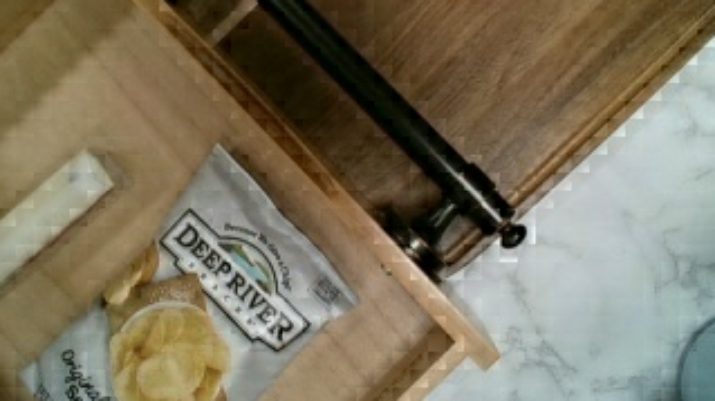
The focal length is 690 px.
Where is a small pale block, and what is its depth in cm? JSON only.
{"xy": [30, 227], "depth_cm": 41.8}
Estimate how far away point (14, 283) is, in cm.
45.1
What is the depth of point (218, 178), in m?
0.427
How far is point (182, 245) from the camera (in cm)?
41.5
